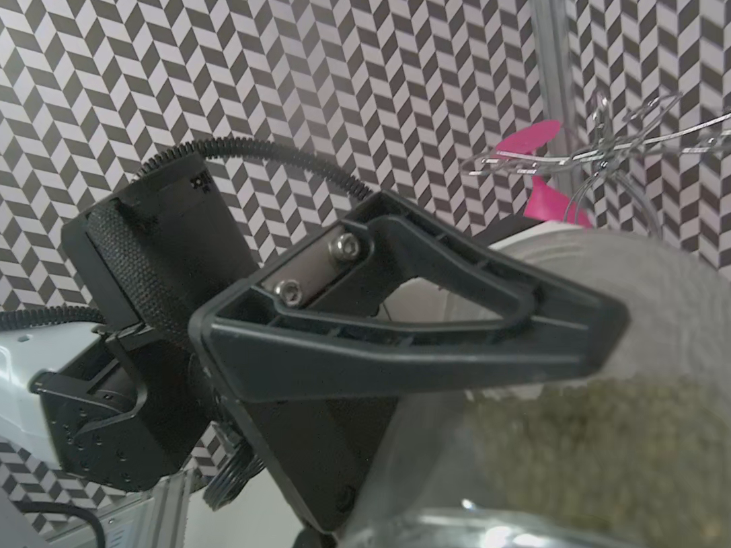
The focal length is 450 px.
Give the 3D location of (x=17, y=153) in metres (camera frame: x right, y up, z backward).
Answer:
(-0.436, 0.140, -0.525)

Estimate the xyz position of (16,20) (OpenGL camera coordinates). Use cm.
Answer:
(-40.3, 27.2, -48.8)

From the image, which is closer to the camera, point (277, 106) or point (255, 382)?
point (255, 382)

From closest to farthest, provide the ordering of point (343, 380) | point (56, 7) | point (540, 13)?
point (343, 380)
point (56, 7)
point (540, 13)

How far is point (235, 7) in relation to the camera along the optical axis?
0.554 meters

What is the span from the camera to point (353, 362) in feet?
0.285

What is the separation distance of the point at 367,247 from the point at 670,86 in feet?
1.856

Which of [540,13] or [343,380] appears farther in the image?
[540,13]

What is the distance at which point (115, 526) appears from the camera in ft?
2.043

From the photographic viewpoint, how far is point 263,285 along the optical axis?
0.342ft

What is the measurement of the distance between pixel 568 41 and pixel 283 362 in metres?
0.709

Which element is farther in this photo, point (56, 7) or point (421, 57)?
point (421, 57)

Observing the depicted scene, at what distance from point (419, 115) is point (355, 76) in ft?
0.356

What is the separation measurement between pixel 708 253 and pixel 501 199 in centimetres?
27.2

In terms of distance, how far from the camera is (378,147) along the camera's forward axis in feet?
2.177

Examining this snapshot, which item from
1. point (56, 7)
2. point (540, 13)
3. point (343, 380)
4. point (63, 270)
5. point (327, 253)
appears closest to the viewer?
point (343, 380)

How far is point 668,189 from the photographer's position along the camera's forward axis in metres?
0.583

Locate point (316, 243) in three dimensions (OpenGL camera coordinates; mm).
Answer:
(-12, 7, -111)

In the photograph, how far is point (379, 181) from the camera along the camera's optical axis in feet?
2.225

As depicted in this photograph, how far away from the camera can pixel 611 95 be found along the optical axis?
624mm

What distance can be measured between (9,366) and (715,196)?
25.49 inches

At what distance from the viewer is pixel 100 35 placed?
51.8cm

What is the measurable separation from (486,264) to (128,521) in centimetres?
74.0
